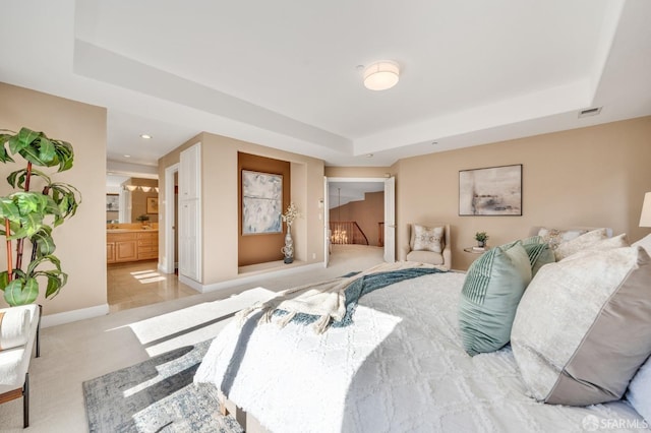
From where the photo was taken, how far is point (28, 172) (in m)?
2.25

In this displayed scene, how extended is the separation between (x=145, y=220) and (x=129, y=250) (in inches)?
46.9

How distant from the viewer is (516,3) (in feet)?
6.42

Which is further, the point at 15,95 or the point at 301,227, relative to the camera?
the point at 301,227

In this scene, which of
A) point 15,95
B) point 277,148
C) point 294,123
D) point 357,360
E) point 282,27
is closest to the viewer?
point 357,360

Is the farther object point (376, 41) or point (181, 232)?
point (181, 232)

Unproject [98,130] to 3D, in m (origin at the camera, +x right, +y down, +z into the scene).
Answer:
(-2.64, -1.00, 3.07)

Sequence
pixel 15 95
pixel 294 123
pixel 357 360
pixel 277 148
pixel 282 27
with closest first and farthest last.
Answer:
pixel 357 360 < pixel 282 27 < pixel 15 95 < pixel 294 123 < pixel 277 148

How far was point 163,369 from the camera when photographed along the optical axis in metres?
2.02

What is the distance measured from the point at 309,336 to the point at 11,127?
365 cm

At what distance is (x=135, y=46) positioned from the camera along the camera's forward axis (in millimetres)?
2439

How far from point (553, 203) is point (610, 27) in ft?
9.34

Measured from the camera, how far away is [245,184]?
5102 mm

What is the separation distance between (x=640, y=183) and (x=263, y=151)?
5544 millimetres

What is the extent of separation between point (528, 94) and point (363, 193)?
7.91 metres

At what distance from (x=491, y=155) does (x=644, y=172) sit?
1.80m

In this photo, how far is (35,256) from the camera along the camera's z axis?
234 cm

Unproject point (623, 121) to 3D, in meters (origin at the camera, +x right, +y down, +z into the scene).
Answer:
(4.07, -1.30, 3.61)

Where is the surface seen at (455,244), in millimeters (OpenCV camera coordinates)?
(2501, 539, 5086)

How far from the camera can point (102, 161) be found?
3117 millimetres

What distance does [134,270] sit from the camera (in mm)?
5555

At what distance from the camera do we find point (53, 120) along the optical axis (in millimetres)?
2811

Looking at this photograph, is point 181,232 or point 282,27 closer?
point 282,27
